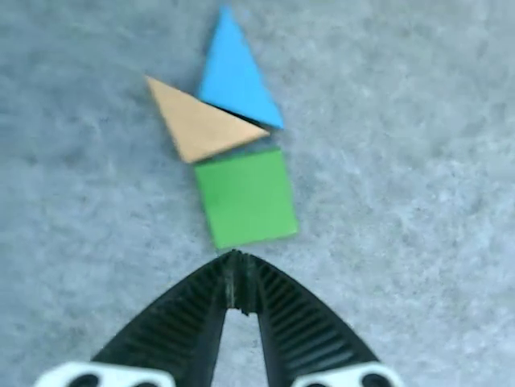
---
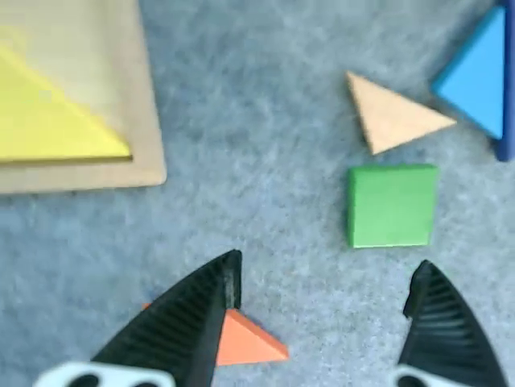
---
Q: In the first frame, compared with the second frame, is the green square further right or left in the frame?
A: Left
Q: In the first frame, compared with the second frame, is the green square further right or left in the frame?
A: Left
